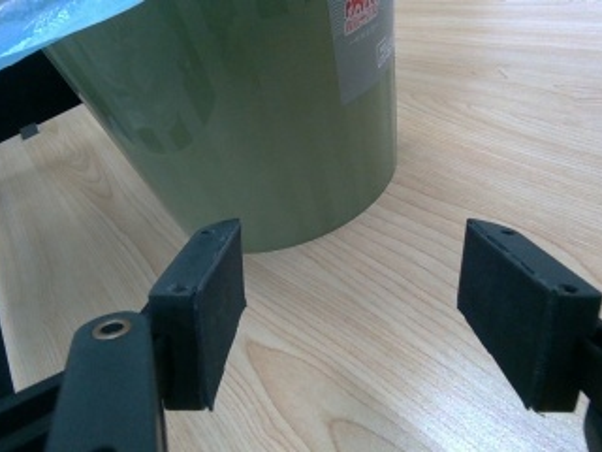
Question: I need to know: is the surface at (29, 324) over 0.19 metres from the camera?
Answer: yes

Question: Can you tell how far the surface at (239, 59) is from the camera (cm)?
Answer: Approximately 16.4 centimetres.

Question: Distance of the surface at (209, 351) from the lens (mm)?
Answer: Its depth is about 77 millimetres.

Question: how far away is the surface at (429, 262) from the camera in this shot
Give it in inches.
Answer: Depth: 8.0 inches.

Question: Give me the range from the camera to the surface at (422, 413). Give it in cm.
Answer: About 15.1 centimetres from the camera.

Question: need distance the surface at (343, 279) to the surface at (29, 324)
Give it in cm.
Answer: Looks like 19.1 centimetres.

